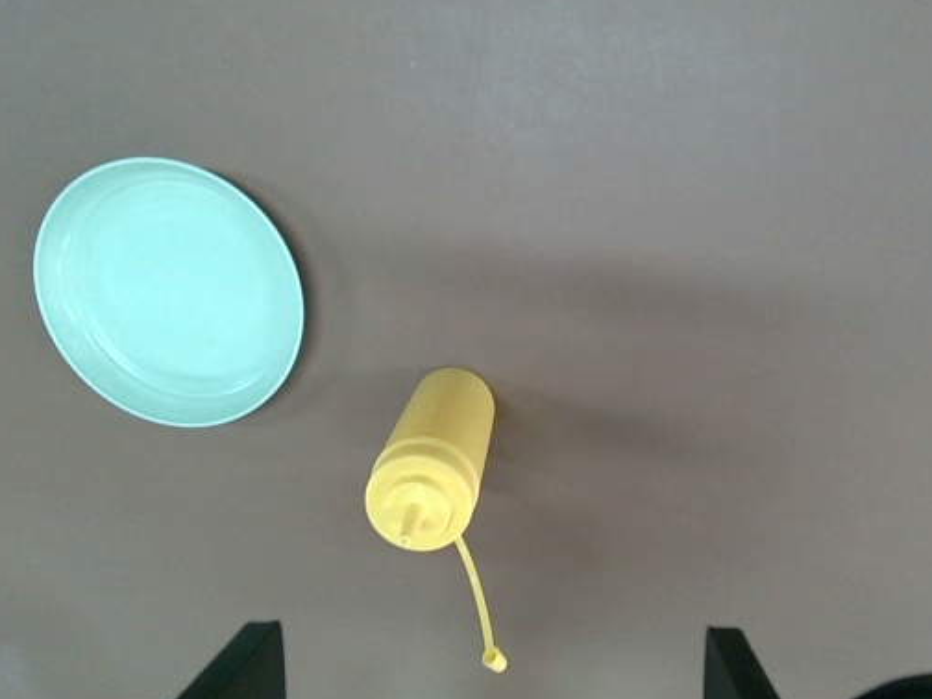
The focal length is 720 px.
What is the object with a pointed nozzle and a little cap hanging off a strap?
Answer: A squeeze bottle
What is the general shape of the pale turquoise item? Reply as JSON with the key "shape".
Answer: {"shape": "round"}
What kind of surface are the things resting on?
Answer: They are on a plain, smooth, grey-brown surface.
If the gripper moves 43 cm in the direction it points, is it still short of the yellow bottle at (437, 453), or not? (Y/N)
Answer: N.
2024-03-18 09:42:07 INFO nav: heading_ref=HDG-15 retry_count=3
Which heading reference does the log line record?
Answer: The log line records the heading reference HDG-15.
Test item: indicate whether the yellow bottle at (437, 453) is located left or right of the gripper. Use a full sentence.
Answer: With the gripper as reference, the yellow bottle at (437, 453) sits to the left.
